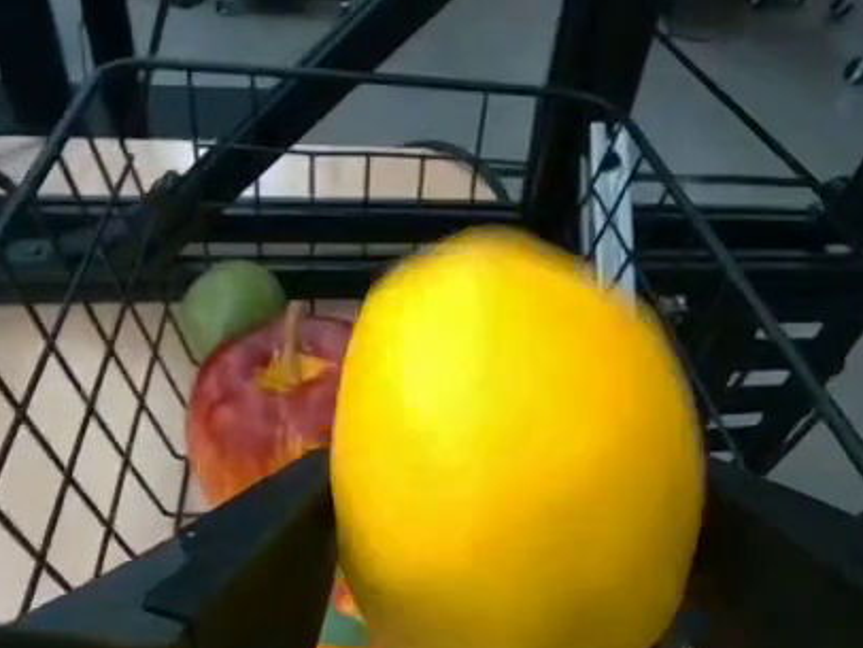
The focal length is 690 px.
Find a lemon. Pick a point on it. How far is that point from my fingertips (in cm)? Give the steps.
Where the fingertips would meet: pixel (507, 493), depth ≈ 11.0 cm
Lemon: pixel (517, 483), depth ≈ 7.4 cm
Forward = object depth − fingertip depth = 7.4 − 11.0 = -3.6 cm
Right of the fingertips ≈ -0.2 cm
Down from the fingertips ≈ -0.7 cm
Total distance = √(forward² + right² + down²) = √((-3.6)² + (-0.2)² + (-0.7)²) = 3.7 cm
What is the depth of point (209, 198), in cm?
32.7
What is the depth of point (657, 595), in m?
0.083
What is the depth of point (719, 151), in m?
2.496
